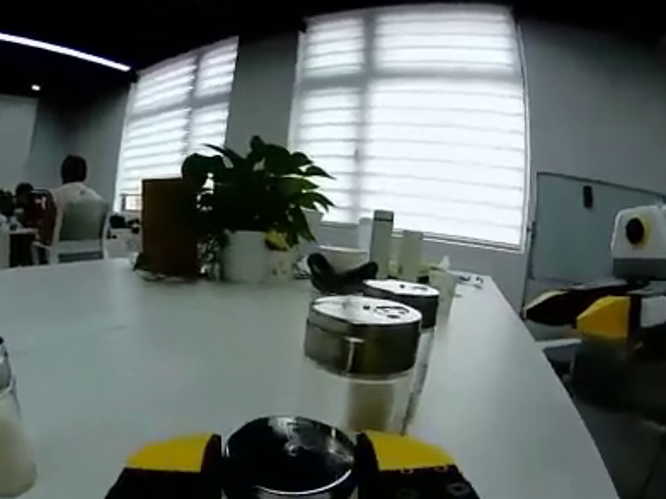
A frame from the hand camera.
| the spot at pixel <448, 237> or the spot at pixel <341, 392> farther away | spot at pixel <448, 237> |
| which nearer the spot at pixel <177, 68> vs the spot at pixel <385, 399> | spot at pixel <385, 399> |
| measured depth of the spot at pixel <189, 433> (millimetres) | 218 |
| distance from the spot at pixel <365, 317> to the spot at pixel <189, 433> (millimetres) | 171 |
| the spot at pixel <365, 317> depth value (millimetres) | 146 |
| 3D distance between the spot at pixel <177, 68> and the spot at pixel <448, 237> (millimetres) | 3206 |
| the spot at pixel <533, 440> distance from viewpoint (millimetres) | 242 |
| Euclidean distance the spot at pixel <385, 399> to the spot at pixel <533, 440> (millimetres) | 209 |
